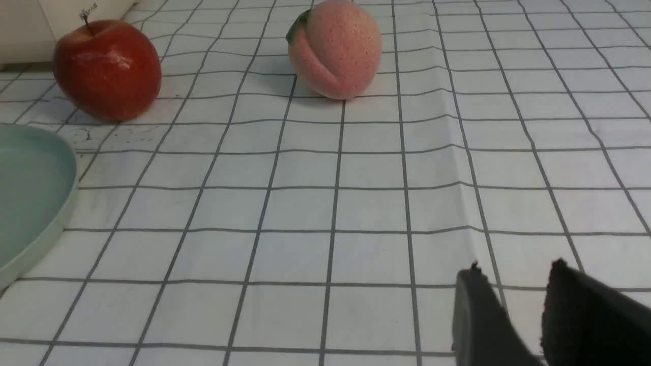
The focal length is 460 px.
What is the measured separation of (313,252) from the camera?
0.282 metres

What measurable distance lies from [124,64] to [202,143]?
83 millimetres

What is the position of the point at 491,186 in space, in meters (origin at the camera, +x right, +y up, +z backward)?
(0.106, 0.003, -0.315)

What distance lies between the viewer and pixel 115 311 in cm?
25.9

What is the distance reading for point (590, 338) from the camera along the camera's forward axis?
0.289 feet

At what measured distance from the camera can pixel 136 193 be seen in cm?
33.1

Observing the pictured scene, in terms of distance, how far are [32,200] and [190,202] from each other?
0.110 metres

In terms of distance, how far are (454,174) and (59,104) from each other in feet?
1.177

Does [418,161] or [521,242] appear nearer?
[521,242]

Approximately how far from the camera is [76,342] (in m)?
0.247

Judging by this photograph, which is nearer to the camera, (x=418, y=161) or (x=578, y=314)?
(x=578, y=314)

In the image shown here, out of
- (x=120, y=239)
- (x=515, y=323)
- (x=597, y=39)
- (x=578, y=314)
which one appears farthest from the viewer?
(x=597, y=39)

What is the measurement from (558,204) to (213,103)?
0.290 m

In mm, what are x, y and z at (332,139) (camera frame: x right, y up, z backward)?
(-2, 41, -364)

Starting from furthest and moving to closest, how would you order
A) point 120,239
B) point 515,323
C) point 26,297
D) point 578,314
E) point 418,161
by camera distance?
point 418,161, point 120,239, point 26,297, point 515,323, point 578,314

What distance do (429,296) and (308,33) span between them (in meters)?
0.229

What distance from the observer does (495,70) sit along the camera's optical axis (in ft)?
1.401

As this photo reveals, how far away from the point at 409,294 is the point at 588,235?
0.118 metres

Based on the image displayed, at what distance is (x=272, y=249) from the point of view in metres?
0.286

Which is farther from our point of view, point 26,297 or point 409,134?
point 409,134

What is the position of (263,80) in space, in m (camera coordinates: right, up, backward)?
(-0.068, 0.105, -0.437)

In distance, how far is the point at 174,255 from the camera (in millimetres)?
287

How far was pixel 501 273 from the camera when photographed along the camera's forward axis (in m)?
0.264
